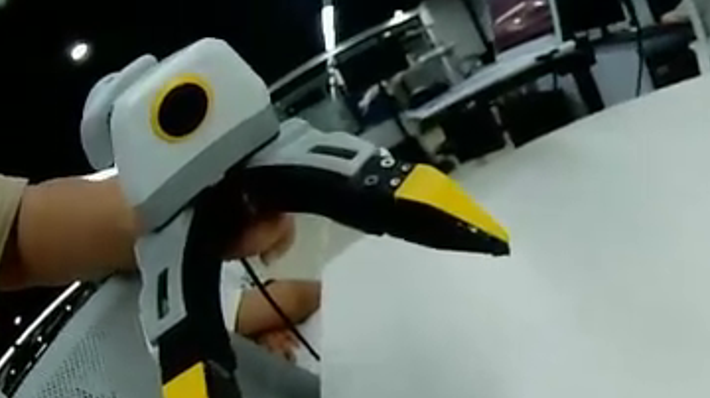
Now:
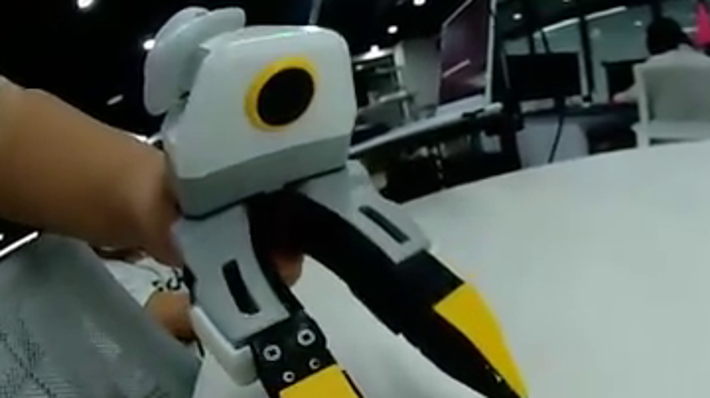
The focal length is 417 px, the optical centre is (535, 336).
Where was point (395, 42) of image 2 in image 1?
[417, 3]
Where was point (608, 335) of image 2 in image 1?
out of view
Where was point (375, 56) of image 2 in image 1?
[401, 20]
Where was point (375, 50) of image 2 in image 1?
[400, 14]
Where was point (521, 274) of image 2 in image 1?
[678, 233]
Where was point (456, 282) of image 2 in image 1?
moved
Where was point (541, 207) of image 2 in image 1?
[656, 148]
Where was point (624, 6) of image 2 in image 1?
out of view
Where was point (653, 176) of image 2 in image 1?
out of view
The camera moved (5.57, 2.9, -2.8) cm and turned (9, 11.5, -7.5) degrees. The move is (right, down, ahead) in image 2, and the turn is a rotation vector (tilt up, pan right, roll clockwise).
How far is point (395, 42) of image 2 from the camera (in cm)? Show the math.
In image 1: (417, 3)
Lens distortion: too large to triangulate
Depth: about 389.0 cm
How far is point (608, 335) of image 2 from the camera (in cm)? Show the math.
In image 1: out of view, so can't triangulate
Depth: about 22.4 cm
